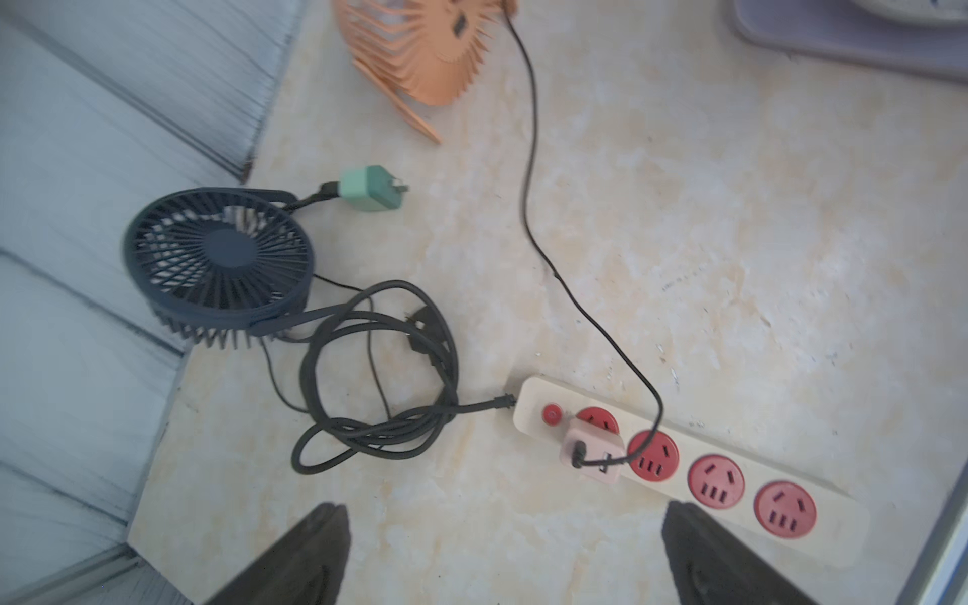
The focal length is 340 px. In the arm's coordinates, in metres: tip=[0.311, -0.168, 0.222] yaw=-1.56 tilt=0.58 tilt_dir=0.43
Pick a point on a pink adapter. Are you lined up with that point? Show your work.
Pink adapter: pixel (594, 454)
Where the gripper would land: (553, 397)
Gap right in the picture ≈ 0.030 m
Gap up in the picture ≈ -0.027 m
Picture right, in the arm's axes = (cos(yaw), sin(yaw)) = (cos(-1.56), sin(-1.56)) = (0.011, -1.000)
Picture up, in the arm's axes = (-sin(yaw), cos(yaw)) = (1.000, 0.011)
Move = gap right × picture right + gap up × picture up = 0.030 × (0.011, -1.000) + (-0.027) × (1.000, 0.011) = (-0.027, -0.030) m
Goal = tip + move = (0.311, -0.168) + (-0.027, -0.030) = (0.284, -0.198) m
Length of the move = √((-0.027)² + (-0.030)²) = 0.040 m
Lined up (within 0.02 m)? 0.040 ≥ 0.02, so no
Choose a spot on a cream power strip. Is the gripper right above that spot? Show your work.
Cream power strip: pixel (680, 461)
Where the gripper would land: (553, 397)
Gap right in the picture ≈ 0.091 m
Gap up in the picture ≈ -0.039 m
Picture right, in the arm's axes = (cos(yaw), sin(yaw)) = (cos(-1.56), sin(-1.56)) = (0.011, -1.000)
Picture up, in the arm's axes = (-sin(yaw), cos(yaw)) = (1.000, 0.011)
Move = gap right × picture right + gap up × picture up = 0.091 × (0.011, -1.000) + (-0.039) × (1.000, 0.011) = (-0.038, -0.091) m
Goal = tip + move = (0.311, -0.168) + (-0.038, -0.091) = (0.273, -0.259) m
Length of the move = √((-0.038)² + (-0.091)²) = 0.099 m
Lined up (within 0.02 m)? 0.099 ≥ 0.02, so no
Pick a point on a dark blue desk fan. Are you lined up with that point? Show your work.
Dark blue desk fan: pixel (218, 257)
Where the gripper would land: (553, 397)
Gap right in the picture ≈ -0.268 m
Gap up in the picture ≈ 0.110 m
Picture right, in the arm's axes = (cos(yaw), sin(yaw)) = (cos(-1.56), sin(-1.56)) = (0.011, -1.000)
Picture up, in the arm's axes = (-sin(yaw), cos(yaw)) = (1.000, 0.011)
Move = gap right × picture right + gap up × picture up = -0.268 × (0.011, -1.000) + 0.110 × (1.000, 0.011) = (0.107, 0.269) m
Goal = tip + move = (0.311, -0.168) + (0.107, 0.269) = (0.418, 0.101) m
Length of the move = √(0.107² + 0.269²) = 0.289 m
Lined up (within 0.02 m)? 0.289 ≥ 0.02, so no
